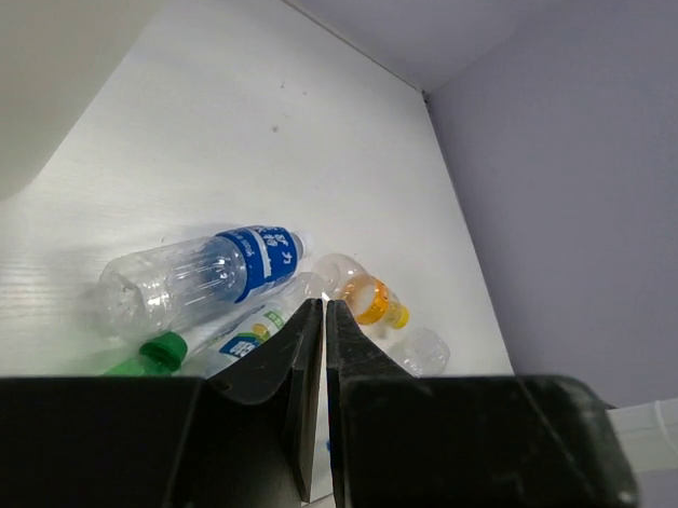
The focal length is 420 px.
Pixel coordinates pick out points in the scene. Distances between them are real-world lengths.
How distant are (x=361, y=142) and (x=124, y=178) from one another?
40.4 cm

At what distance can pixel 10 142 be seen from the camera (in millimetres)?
225

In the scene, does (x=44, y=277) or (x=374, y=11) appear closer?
(x=44, y=277)

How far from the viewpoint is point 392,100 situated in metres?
0.837

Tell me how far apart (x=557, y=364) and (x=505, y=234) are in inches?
10.62

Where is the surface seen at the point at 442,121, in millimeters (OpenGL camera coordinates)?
(246, 316, -1008)

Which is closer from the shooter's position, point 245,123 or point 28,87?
point 28,87

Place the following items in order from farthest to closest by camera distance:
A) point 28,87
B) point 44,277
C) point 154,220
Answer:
1. point 154,220
2. point 44,277
3. point 28,87

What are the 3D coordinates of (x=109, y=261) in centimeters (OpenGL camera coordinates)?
(-17.9, -0.6, -32.8)

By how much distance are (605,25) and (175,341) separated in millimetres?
918

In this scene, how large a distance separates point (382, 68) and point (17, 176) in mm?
742

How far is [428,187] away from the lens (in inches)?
31.79

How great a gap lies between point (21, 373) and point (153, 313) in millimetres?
90

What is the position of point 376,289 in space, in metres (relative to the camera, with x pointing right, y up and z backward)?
(0.041, -0.040, -0.470)

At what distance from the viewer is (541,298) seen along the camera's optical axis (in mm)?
810

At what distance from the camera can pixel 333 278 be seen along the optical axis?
44.1cm

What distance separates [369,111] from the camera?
29.51 inches

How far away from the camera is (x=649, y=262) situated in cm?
69.9

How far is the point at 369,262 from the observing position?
0.577 meters

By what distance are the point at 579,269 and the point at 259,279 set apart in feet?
2.152

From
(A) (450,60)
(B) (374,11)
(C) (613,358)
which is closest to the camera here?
(C) (613,358)

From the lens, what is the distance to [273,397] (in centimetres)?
6.2
